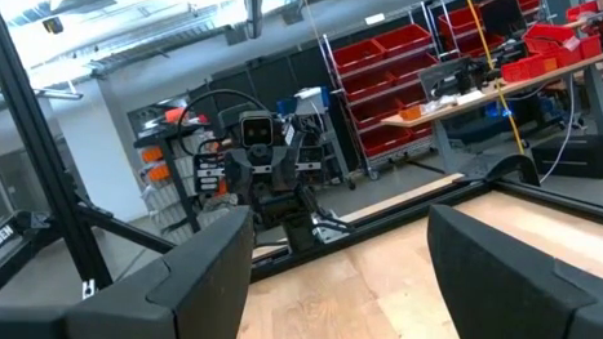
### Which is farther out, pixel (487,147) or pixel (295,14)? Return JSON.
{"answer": "pixel (295,14)"}

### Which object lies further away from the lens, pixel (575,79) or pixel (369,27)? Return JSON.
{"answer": "pixel (369,27)"}

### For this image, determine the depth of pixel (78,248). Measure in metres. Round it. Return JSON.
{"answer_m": 0.7}

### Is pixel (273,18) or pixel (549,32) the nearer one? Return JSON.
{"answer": "pixel (549,32)"}

